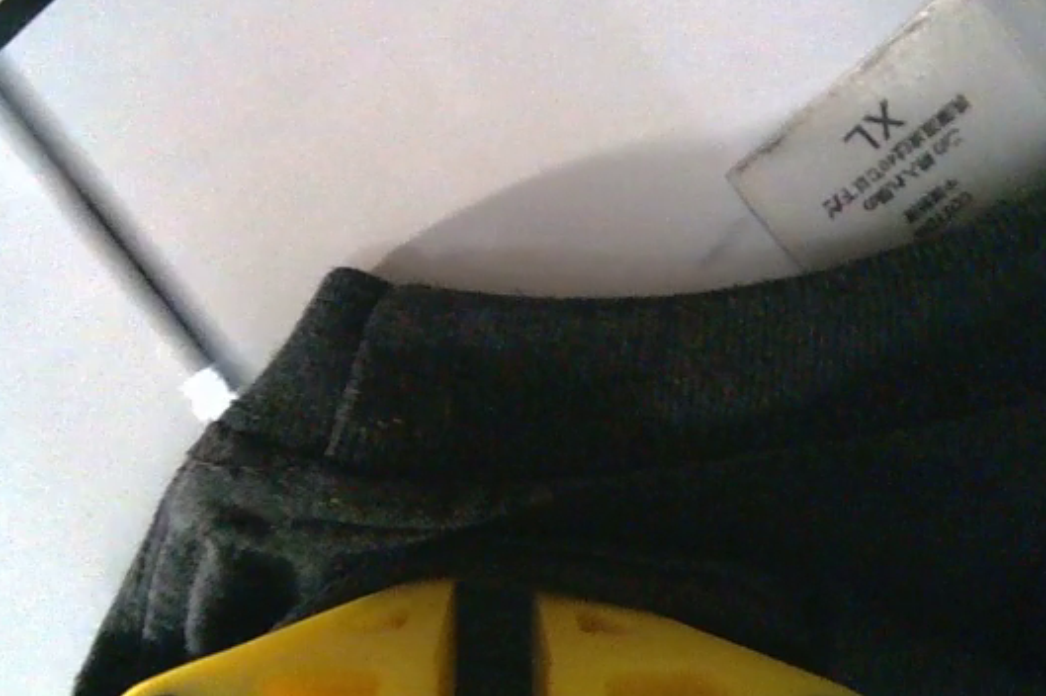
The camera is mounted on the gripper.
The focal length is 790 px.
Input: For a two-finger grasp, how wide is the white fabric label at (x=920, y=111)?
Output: 21 millimetres
